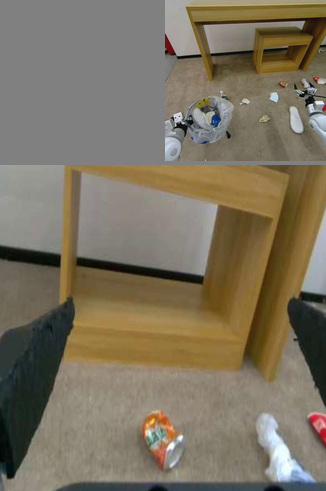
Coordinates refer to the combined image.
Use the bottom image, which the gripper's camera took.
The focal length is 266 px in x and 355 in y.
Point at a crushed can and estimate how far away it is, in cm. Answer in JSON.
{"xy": [164, 446], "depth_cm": 55.3}
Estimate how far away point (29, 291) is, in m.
1.01
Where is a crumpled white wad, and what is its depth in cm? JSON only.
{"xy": [275, 449], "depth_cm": 58.5}
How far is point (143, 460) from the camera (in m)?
0.56
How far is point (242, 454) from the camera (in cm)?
62.4
